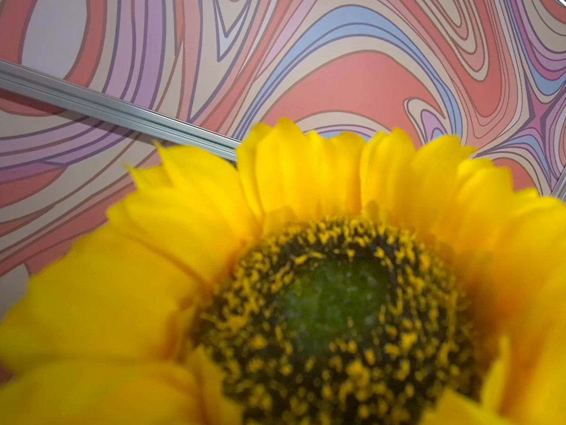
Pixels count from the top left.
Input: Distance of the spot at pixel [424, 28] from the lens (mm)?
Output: 567 mm or so.
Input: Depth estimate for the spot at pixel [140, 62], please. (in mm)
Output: The spot at pixel [140, 62] sits about 499 mm away.
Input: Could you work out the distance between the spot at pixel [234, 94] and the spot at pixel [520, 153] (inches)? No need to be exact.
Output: The distance is about 27 in.
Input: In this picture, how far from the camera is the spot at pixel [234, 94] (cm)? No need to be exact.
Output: 54 cm or so.
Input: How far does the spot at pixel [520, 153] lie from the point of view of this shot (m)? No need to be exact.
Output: About 0.68 m from the camera.
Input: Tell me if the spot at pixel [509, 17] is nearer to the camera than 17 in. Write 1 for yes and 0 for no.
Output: 0
